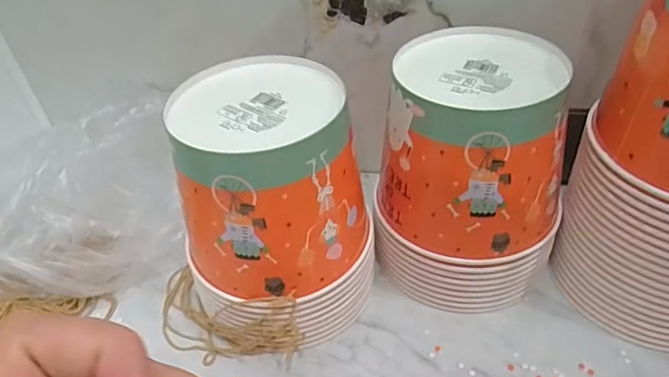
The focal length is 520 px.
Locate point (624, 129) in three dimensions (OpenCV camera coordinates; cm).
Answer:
(20.1, -4.1, 35.7)

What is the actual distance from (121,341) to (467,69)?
33.9 centimetres

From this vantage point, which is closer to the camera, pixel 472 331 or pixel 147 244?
pixel 472 331

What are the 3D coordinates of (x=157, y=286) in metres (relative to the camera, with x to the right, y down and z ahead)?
(-0.173, 0.096, 0.504)

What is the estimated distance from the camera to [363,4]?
1.581 feet

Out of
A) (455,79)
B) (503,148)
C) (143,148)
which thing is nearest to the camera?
(503,148)

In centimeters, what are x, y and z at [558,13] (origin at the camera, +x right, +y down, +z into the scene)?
(20.2, -15.8, 46.6)

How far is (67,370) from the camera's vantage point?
12.9cm

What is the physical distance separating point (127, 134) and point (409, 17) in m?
0.286

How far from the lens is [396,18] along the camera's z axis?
0.485 m

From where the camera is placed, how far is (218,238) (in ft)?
1.224

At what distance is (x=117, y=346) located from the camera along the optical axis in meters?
0.133

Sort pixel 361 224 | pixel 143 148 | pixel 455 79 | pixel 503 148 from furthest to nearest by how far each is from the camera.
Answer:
pixel 143 148 → pixel 361 224 → pixel 455 79 → pixel 503 148

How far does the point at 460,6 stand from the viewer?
1.559 ft

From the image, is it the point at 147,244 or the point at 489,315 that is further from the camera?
the point at 147,244

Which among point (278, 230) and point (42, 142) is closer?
point (278, 230)

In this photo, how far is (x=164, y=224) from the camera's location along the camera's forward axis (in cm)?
51.3

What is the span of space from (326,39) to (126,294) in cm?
31.6

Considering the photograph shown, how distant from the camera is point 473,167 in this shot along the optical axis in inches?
14.47

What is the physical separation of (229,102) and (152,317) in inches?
8.75

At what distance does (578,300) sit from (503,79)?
20.7 centimetres

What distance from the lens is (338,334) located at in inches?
17.73

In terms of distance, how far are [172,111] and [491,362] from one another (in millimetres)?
318
